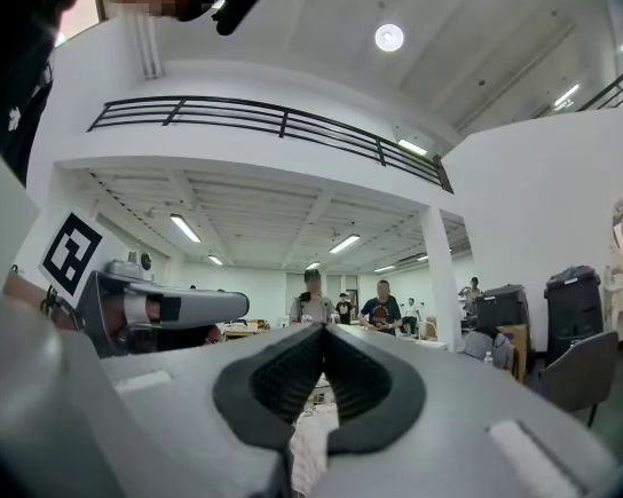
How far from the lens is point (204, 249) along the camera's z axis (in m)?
4.770

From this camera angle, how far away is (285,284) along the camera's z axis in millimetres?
5971

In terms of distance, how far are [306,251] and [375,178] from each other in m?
3.273

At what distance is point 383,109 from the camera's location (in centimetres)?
292.0

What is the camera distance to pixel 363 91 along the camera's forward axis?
8.830 ft

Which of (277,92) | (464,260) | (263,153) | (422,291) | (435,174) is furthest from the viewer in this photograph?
(422,291)

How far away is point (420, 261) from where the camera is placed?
5.171m

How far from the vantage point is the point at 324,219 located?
304.6cm

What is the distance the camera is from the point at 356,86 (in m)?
2.682

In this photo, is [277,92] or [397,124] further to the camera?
[397,124]

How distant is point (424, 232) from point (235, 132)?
2715 mm

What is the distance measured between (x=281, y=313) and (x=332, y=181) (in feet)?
16.544

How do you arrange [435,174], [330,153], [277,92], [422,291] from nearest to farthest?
1. [330,153]
2. [277,92]
3. [435,174]
4. [422,291]

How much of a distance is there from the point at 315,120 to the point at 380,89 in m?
2.624

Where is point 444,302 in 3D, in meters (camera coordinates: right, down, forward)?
(1.633, 0.694, 1.748)

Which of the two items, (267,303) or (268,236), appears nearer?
(268,236)

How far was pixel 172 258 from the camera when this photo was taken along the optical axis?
15.587 feet

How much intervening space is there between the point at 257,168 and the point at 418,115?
4.488 m

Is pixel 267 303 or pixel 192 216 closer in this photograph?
pixel 192 216

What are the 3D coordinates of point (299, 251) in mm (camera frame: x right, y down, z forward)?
(-342, 65, 4869)

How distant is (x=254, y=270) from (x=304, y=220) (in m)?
3.587

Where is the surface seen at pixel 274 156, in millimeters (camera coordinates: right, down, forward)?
(-379, -915, 1552)

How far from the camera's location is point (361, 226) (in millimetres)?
3326
